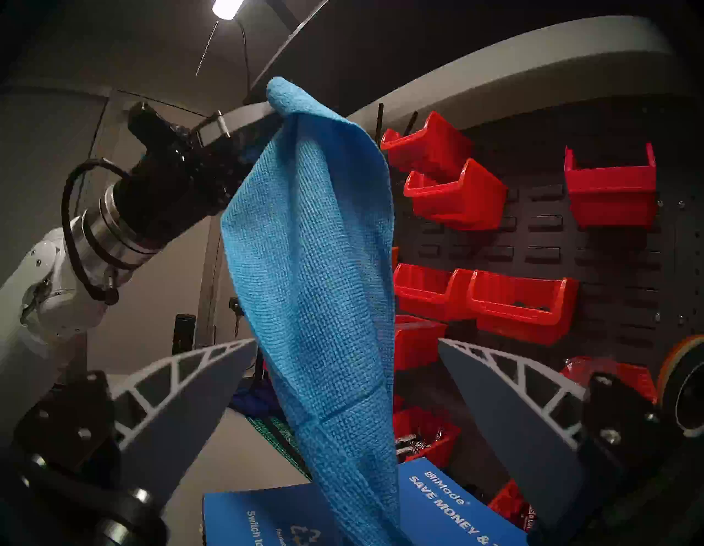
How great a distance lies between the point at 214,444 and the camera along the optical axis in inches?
19.73

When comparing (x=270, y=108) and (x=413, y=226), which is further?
(x=413, y=226)

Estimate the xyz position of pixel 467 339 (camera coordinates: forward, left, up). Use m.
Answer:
(0.468, -0.215, -0.123)

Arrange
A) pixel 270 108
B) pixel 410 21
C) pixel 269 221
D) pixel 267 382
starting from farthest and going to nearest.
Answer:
pixel 267 382 → pixel 410 21 → pixel 270 108 → pixel 269 221

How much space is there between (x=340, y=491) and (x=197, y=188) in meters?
0.224

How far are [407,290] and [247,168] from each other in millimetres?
270

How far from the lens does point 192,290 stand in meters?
2.127

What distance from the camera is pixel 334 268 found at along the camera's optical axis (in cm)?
14.2

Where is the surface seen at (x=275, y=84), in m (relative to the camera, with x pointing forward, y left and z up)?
(0.197, 0.057, 0.148)

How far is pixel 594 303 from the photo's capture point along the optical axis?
0.321 metres

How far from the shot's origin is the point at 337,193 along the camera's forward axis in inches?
6.83

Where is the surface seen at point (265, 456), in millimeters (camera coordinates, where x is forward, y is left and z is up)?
(498, 166, -375)

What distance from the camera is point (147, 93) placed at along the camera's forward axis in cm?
174.8

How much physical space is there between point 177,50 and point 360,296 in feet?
9.346

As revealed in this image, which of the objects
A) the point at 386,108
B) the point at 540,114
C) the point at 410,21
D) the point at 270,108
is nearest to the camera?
the point at 270,108

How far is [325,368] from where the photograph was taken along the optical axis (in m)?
0.123

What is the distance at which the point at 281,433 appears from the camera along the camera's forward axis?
587 millimetres

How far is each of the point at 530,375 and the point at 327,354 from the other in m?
0.084

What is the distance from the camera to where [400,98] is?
846 mm

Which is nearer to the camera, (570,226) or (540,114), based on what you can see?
(570,226)

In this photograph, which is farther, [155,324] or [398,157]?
[155,324]

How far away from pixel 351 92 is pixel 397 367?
2.349 feet

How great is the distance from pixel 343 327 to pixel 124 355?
99.06 inches
